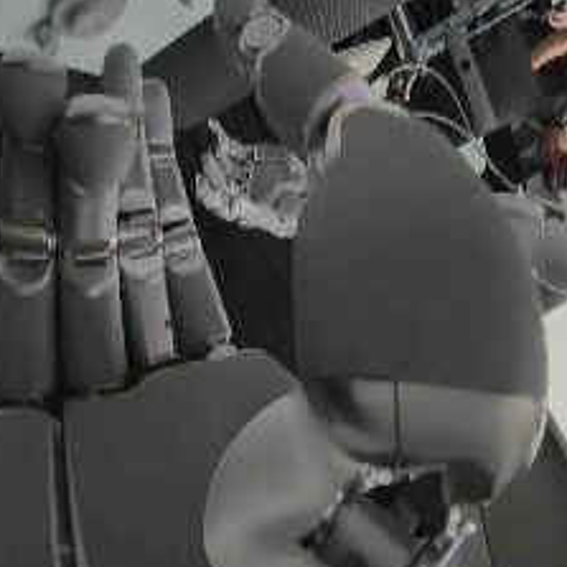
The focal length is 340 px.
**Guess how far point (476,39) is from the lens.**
108.9 centimetres.

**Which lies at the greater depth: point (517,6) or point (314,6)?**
Point (517,6).

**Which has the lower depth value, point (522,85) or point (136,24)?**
Point (136,24).

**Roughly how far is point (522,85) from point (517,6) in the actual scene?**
28.5 centimetres.

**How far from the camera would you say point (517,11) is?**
102.6 centimetres.

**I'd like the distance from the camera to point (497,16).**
103.7 centimetres.

